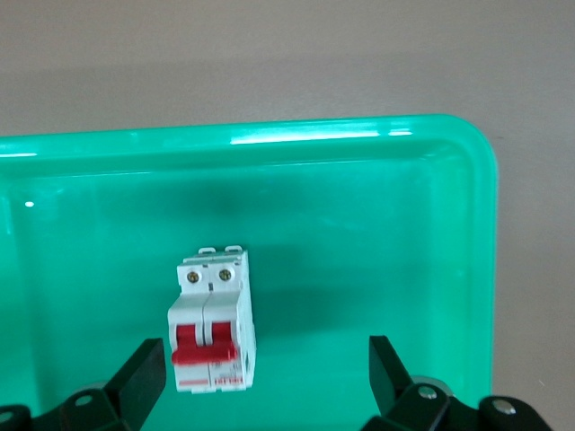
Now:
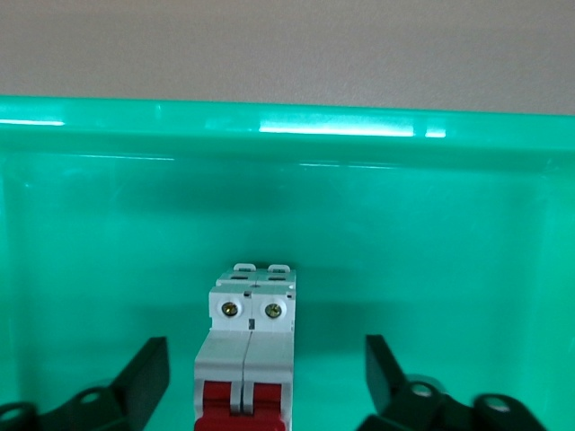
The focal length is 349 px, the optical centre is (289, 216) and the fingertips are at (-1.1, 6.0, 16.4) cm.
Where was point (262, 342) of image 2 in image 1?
[218, 296]
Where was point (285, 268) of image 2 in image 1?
[238, 248]
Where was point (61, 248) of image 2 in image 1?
[60, 251]
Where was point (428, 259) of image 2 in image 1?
[348, 231]
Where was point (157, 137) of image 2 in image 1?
[129, 157]
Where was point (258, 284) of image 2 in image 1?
[214, 258]
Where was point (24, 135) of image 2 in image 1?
[26, 164]
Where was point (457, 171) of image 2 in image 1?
[362, 161]
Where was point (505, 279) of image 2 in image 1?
[409, 240]
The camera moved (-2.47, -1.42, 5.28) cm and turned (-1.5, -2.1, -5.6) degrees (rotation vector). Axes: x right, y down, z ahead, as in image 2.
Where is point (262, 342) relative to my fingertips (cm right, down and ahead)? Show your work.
In image 1: (218, 296)
Lens distortion: small
Corrected for the turn = (218, 296) rotated by (1.5, 2.1, 5.6) degrees = (225, 279)
Parallax in y = 279 - 342 = -63 px
Pixels from centre = 279 - 216 = 63 px
Depth = (focal length * move down - pixels from centre * move ahead) / parallax = (349 * (-1.42) - 63 * 5.28) / (-63) = (-495.58 - 332.64) / (-63) = -828.22 / (-63) = 13.1 cm
Right of the camera = (x - centre x) * depth / focal length = (262 - 289) * 13.1 / 349 = -1.0 cm
Down from the camera = (y - centre y) * depth / focal length = (342 - 216) * 13.1 / 349 = 4.7 cm
From the fingertips = (right, down, depth) - fingertips = (-1.0, 4.7, 13.1) - (-1.1, 6.0, 16.4) = (0.1, -1.3, -3.3) cm
Would the fingertips close on that exact spot? maybe
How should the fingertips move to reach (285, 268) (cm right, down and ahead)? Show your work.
In image 1: (238, 248)
Lens distortion: small
Corrected for the turn = (238, 248) rotated by (1.5, 2.1, 5.6) degrees = (249, 234)
Parallax in x = 249 - 285 = -36 px
Pixels from centre = 249 - 289 = -40 px
Depth = (focal length * move right - pixels from centre * move ahead) / parallax = (349 * (-2.47) - (-40) * 5.28) / (-36) = (-862.03 - (-211.2)) / (-36) = -650.83 / (-36) = 18.1 cm
Right of the camera = (x - centre x) * depth / focal length = (285 - 289) * 18.1 / 349 = -0.2 cm
Down from the camera = (y - centre y) * depth / focal length = (268 - 216) * 18.1 / 349 = 2.7 cm
From the fingertips = (right, down, depth) - fingertips = (-0.2, 2.7, 18.1) - (-1.1, 6.0, 16.4) = (0.9, -3.3, 1.7) cm
Would the fingertips close on that exact spot? no
